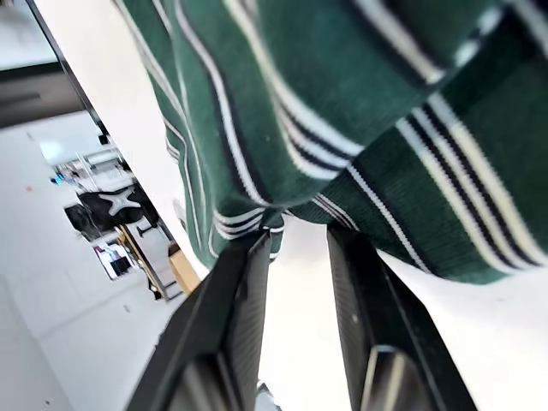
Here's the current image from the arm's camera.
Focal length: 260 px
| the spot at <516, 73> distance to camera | 0.051m |
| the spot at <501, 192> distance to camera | 0.056m |
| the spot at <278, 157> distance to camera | 0.061m |
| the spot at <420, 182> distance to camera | 0.062m |
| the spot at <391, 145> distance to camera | 0.062m |
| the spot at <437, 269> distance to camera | 0.073m |
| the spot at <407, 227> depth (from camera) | 0.070m |
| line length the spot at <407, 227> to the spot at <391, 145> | 0.023m |
